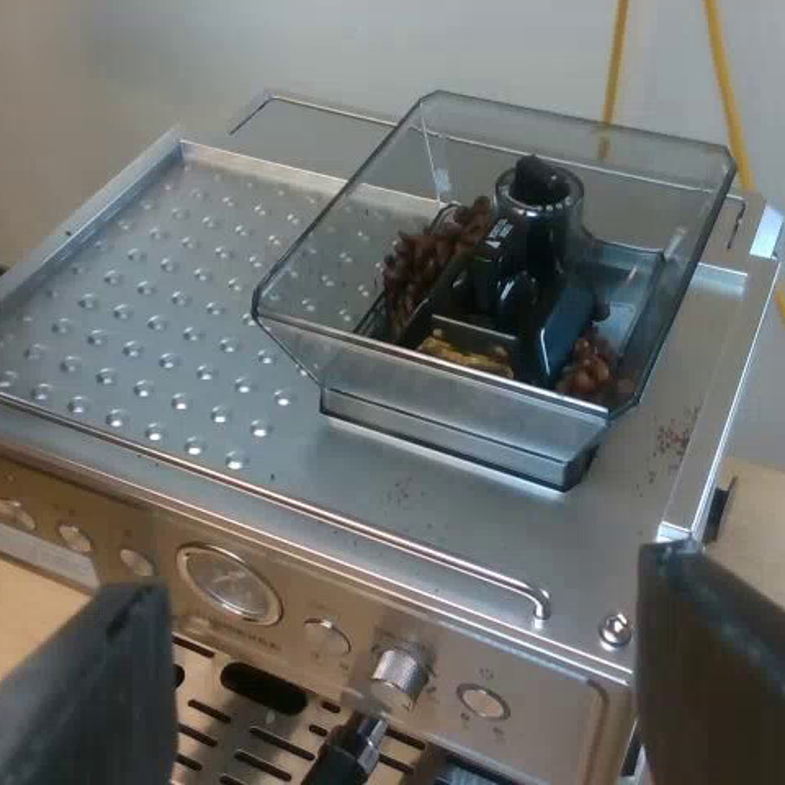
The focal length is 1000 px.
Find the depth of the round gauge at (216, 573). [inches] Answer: 15.0 inches
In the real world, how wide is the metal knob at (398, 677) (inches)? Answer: 0.7 inches
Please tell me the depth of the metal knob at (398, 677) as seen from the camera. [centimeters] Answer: 35.3 centimeters
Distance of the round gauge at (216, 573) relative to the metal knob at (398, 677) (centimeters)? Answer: 8.0 centimeters
